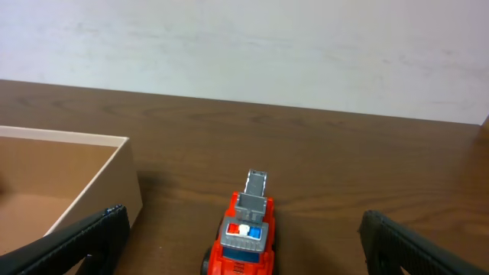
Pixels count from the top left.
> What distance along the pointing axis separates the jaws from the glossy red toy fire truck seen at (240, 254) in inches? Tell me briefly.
About 3.1 in along the axis.
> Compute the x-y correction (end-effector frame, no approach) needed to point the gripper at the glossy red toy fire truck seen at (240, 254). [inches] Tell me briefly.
0.1 in to the left and 4.3 in down, roughly.
